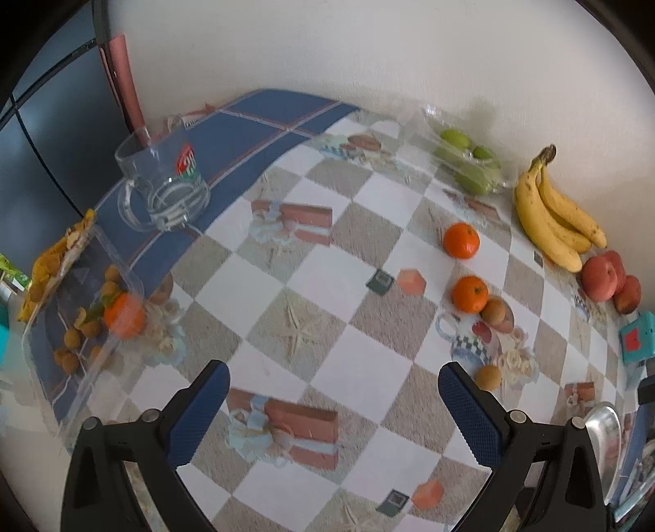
<question>how far between the spot at pixel (193,184) and the spot at pixel (446,269)
Give it in inches.</question>
<answer>11.3</answer>
<question>how far between the spot at pixel (166,450) and the spot at pixel (225,95)
Give it in inches.</question>
<answer>30.1</answer>
<question>how far between the spot at pixel (244,299) and the spot at pixel (349,477)
Give it in inches.</question>
<answer>7.0</answer>
<question>Guess how far the spot at pixel (501,368) is from the lens. Give it in inches.</question>
<answer>7.9</answer>
<question>Estimate how far from the lens the spot at pixel (244,299) is. Give it in inches.</question>
<answer>8.6</answer>
